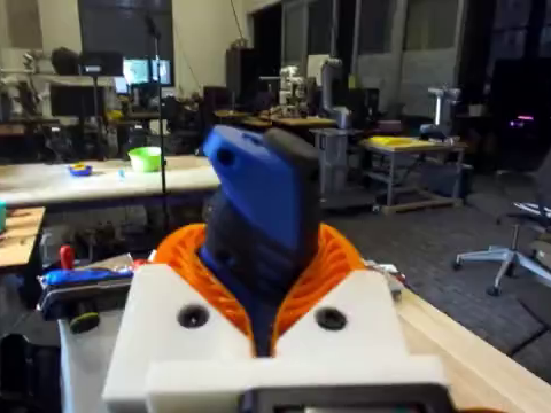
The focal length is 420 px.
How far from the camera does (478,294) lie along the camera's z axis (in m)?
2.66

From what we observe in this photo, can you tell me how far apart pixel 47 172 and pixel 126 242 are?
67.8cm

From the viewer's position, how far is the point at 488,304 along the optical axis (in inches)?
100.10

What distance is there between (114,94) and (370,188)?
9.965 feet

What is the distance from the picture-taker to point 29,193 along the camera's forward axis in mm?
2114

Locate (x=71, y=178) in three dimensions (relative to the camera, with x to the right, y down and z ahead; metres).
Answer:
(-1.199, -0.165, 2.399)

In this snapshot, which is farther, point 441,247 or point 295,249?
point 441,247

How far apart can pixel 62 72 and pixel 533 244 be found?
4.41m

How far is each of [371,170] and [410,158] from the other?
0.45 meters

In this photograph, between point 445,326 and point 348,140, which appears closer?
point 445,326

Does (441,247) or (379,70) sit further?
(379,70)

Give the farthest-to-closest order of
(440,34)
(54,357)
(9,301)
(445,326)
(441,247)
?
(440,34)
(441,247)
(9,301)
(445,326)
(54,357)

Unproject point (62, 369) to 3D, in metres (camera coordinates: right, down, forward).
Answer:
(-0.142, 0.110, 0.274)

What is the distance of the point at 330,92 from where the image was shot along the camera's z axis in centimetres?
465.7

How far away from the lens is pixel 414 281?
109.62 inches

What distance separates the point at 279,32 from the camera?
246.61 inches

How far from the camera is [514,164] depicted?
5520 millimetres

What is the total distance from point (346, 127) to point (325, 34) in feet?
7.07

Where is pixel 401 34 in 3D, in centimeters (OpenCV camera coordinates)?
(165.5, -227.5, 563.3)

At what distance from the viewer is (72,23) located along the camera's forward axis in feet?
15.05

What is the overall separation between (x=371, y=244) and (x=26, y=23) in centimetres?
416.2

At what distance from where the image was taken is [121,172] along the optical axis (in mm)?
2540

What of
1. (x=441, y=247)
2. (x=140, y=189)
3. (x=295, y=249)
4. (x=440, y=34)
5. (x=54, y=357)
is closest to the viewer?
(x=295, y=249)
